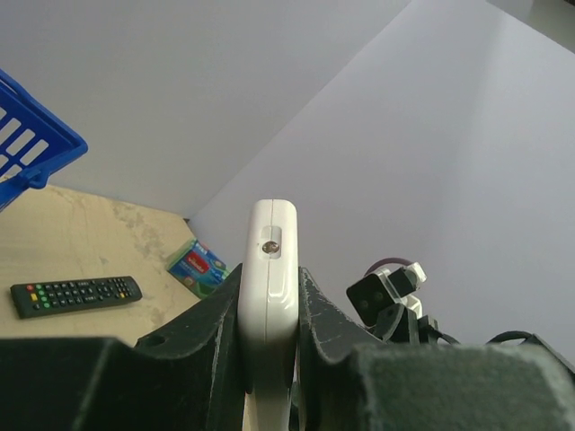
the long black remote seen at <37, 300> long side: 18.1 centimeters
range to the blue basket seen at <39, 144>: 40.4 centimeters
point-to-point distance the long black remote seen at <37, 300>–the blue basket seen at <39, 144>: 19.7 centimeters
